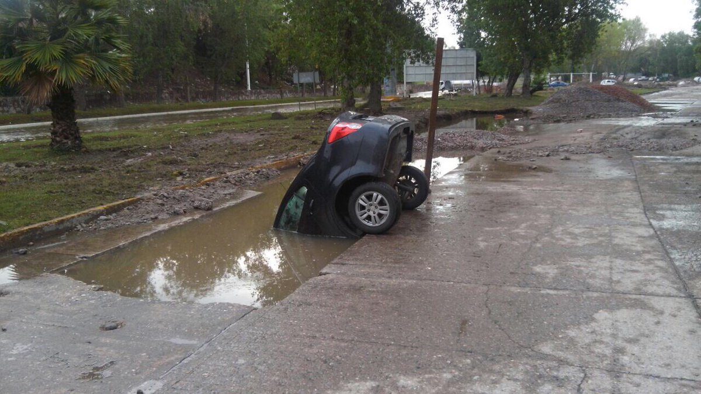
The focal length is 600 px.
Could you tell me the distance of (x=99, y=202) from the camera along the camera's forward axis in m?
9.00

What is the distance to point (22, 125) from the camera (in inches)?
1096

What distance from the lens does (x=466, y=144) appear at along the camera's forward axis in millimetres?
15930

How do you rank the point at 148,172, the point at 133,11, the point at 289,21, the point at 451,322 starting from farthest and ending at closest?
1. the point at 133,11
2. the point at 289,21
3. the point at 148,172
4. the point at 451,322

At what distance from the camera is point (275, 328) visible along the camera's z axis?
14.4 ft

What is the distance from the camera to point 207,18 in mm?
46031

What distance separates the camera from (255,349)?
404 cm

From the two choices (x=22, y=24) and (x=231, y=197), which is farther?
(x=22, y=24)

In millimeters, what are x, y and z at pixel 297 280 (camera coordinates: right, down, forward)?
(-541, 855, 6164)

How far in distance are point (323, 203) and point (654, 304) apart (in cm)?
380

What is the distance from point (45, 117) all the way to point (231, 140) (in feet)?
65.1

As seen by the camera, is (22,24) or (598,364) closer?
(598,364)

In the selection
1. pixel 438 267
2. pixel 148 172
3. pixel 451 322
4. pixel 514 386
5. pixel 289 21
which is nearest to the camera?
pixel 514 386

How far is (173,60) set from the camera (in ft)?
141

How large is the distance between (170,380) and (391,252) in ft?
9.90

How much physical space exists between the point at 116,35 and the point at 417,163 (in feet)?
24.6

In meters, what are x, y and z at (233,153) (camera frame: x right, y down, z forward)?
(-2.85, -1.07, 14.67)

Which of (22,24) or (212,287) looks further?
(22,24)

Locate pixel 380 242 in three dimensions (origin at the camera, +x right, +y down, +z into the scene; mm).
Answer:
(331, 502, 6633)

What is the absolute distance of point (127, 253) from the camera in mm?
7188

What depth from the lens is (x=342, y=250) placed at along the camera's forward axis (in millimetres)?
6973

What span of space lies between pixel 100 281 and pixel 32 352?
6.46ft

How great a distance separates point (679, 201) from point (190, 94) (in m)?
47.9
